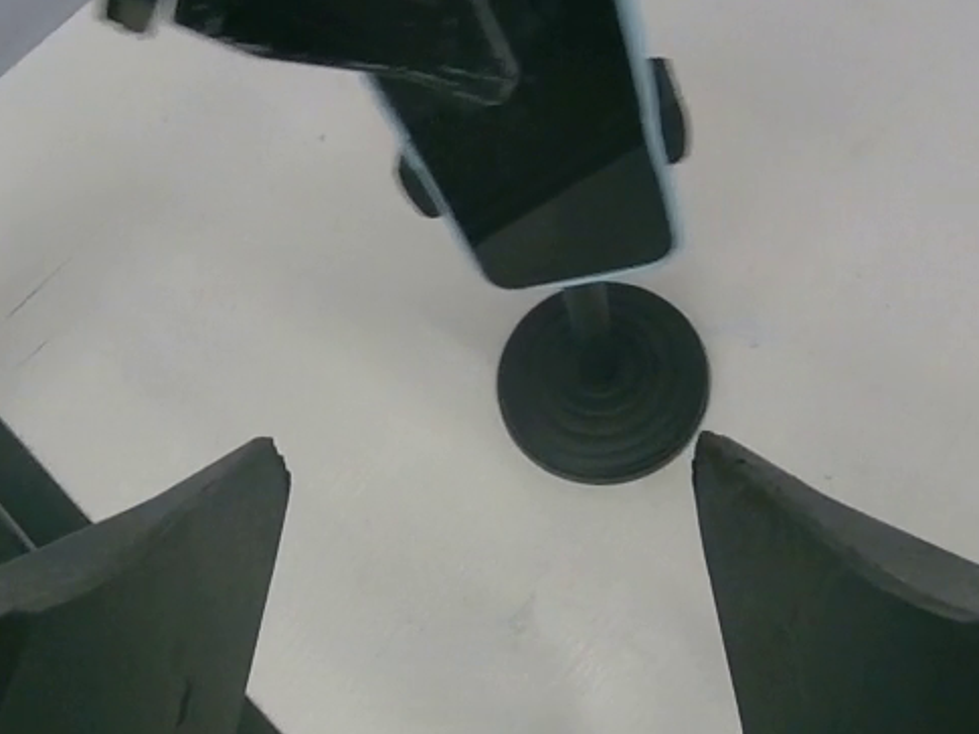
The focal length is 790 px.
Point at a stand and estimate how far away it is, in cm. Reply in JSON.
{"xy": [605, 375], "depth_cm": 40.2}
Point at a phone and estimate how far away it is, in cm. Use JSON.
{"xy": [551, 182], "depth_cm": 24.9}
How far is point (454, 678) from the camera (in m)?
0.368
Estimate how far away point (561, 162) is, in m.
0.243
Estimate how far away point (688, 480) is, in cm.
38.8
